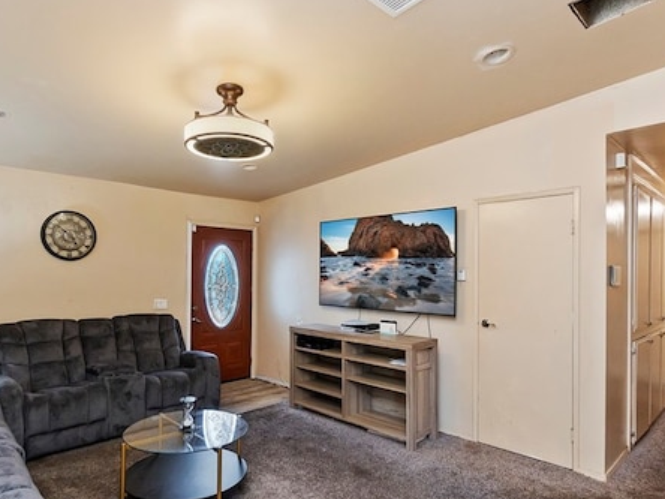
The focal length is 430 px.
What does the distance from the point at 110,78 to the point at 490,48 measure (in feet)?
6.72

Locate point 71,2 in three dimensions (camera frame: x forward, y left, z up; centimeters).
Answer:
(173, 107, 101)

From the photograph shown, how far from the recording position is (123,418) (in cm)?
337

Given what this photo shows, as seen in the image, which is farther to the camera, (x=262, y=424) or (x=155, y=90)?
(x=262, y=424)

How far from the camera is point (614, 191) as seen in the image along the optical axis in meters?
3.14

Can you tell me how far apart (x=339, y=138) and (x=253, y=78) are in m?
1.19

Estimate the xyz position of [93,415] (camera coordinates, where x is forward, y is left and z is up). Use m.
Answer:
(3.20, 1.87, -1.30)

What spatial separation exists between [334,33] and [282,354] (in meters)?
4.01

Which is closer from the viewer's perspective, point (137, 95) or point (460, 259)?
point (137, 95)

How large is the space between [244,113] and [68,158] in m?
1.85

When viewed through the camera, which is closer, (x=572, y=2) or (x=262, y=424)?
(x=572, y=2)

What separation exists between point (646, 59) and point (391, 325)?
251 centimetres

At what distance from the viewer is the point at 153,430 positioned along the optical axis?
99.4 inches

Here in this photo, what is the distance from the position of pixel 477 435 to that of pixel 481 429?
0.22ft

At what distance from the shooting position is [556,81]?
2.80m

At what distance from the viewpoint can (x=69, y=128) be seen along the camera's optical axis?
3.01 m

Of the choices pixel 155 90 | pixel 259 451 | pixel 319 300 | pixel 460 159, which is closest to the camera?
pixel 155 90

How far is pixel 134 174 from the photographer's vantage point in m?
4.23

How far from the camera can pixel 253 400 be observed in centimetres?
453

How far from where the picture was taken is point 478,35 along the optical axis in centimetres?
220

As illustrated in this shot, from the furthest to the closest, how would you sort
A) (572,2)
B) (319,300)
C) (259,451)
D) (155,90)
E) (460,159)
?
1. (319,300)
2. (460,159)
3. (259,451)
4. (155,90)
5. (572,2)

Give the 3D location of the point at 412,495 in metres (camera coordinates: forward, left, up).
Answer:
(2.61, -0.48, -1.50)

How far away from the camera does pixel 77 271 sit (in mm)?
4162
